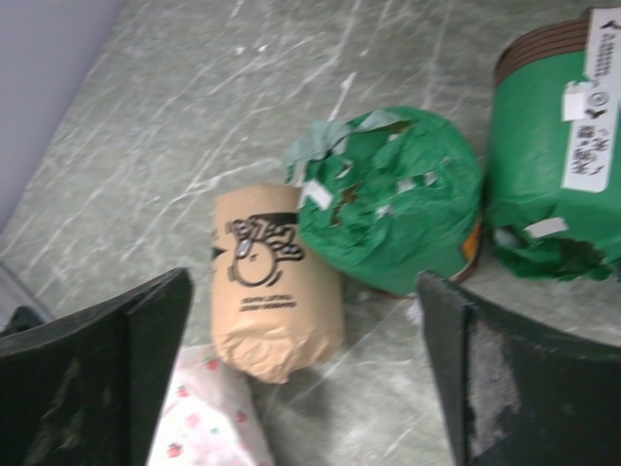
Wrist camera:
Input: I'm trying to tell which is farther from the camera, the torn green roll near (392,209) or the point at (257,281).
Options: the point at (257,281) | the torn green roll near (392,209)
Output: the point at (257,281)
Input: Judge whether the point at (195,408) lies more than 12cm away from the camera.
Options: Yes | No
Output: Yes
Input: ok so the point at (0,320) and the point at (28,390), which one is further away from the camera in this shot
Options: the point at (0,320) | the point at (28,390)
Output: the point at (0,320)
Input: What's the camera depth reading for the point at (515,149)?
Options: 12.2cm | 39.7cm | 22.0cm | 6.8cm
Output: 22.0cm
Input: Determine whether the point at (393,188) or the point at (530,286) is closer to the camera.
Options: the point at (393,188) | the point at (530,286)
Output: the point at (393,188)
